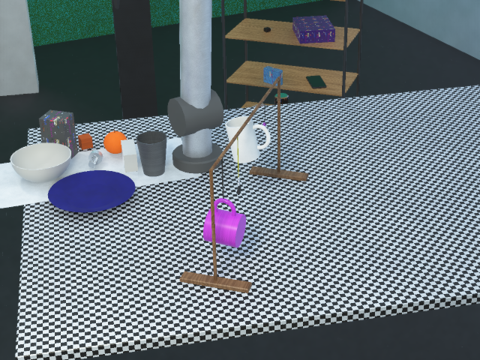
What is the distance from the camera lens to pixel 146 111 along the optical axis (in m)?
4.436

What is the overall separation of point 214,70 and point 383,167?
10.180 feet

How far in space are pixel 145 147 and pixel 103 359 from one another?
0.989 metres

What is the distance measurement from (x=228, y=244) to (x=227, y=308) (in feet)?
0.483

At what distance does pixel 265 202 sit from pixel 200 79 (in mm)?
367

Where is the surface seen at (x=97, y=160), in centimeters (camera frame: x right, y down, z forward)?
(-40.1, -5.6, 243.0)

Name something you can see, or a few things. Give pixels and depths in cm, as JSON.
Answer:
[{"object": "box", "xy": [59, 129], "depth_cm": 241.2}]

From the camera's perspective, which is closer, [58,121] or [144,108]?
[58,121]

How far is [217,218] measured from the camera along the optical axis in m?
1.897

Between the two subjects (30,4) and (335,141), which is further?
(30,4)

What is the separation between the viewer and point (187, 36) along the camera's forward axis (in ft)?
7.238

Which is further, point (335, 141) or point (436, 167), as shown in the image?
point (335, 141)

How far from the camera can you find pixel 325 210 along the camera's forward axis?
7.196ft

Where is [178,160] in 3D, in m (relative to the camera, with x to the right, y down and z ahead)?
(-0.169, -0.055, 2.385)

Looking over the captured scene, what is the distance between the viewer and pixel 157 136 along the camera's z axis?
2.386m

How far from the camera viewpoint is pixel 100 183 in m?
2.334

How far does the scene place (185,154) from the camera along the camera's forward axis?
2.402 m

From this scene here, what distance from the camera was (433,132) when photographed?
2585mm
